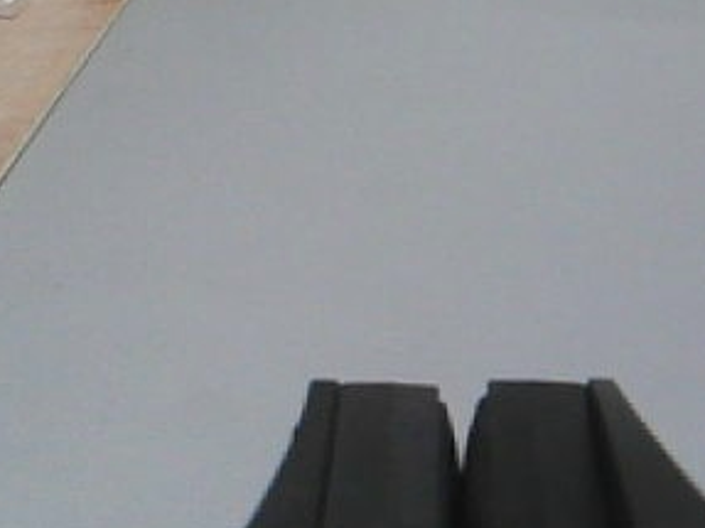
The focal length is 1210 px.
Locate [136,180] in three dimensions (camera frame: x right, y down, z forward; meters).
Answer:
(-0.319, -0.126, 1.839)

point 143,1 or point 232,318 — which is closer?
point 232,318

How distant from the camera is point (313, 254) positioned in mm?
1676

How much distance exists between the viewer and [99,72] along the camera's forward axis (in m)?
2.121

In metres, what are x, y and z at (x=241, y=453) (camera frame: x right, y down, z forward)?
(-0.119, 0.206, 1.383)

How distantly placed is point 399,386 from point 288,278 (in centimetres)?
112.1

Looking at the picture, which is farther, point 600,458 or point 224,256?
point 224,256

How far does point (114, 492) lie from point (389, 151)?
2.455ft

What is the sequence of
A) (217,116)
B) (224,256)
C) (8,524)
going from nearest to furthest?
(8,524)
(224,256)
(217,116)

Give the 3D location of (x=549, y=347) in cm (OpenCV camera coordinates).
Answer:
(24.3, 10.4, 150.6)

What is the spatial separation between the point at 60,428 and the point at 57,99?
30.35 inches

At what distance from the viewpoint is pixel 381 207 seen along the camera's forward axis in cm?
176.4

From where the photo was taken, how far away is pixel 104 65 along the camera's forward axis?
213.7 cm

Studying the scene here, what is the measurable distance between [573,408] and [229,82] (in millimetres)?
1984

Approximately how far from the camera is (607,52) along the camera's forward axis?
215.0cm

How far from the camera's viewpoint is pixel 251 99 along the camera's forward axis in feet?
6.667

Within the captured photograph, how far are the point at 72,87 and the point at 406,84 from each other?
558 mm

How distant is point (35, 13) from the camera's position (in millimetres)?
2279

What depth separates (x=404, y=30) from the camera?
2235 mm

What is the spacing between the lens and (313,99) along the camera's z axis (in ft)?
6.654

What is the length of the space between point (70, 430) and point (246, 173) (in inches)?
21.82

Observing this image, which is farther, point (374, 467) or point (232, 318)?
point (232, 318)

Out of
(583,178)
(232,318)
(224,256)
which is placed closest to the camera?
(232,318)
